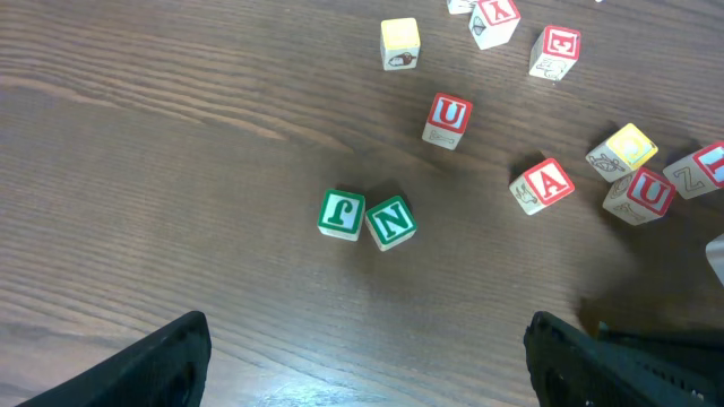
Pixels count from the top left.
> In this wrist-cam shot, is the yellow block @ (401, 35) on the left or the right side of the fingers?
Right
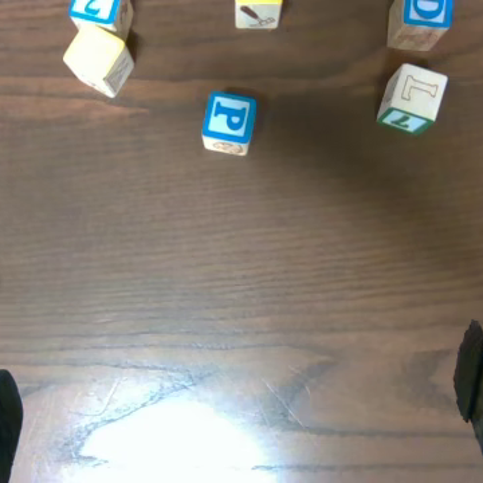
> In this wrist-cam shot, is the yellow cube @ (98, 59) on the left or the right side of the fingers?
Left
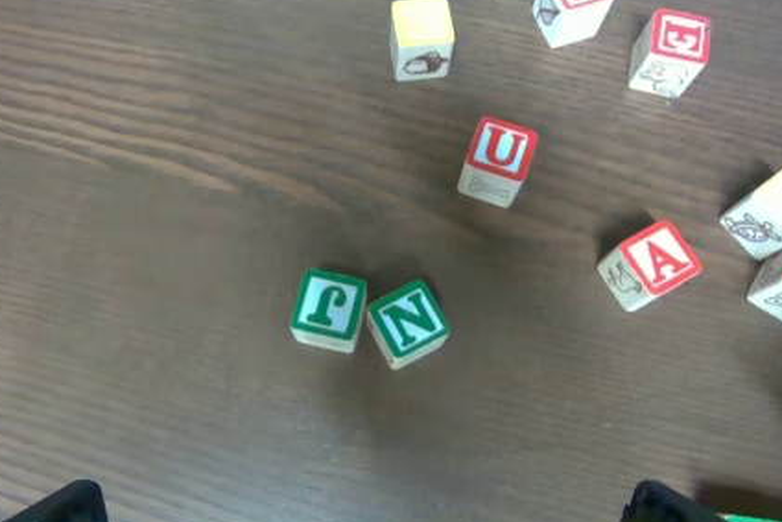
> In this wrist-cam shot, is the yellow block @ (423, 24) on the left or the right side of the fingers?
Right
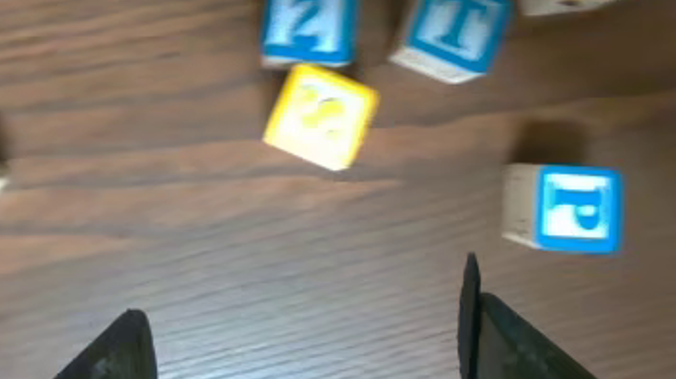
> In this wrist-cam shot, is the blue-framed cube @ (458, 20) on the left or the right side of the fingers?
Right
